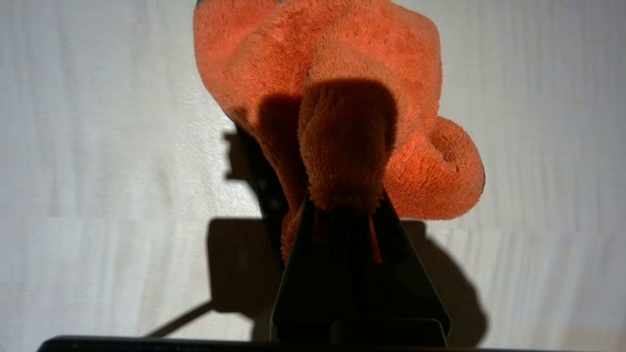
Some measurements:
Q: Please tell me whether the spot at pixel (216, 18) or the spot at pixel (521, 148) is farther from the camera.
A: The spot at pixel (521, 148) is the more distant one.
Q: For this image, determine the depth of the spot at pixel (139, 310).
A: 16.0cm, roughly.
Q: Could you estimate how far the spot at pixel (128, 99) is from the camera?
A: Depth: 15.1cm.
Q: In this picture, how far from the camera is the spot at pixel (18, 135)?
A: 14.8cm, roughly.
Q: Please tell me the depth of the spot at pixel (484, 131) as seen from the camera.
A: About 17.1cm.
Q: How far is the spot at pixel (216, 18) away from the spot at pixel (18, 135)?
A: Just about 10.9cm.
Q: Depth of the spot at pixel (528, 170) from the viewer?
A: 17.6cm from the camera.
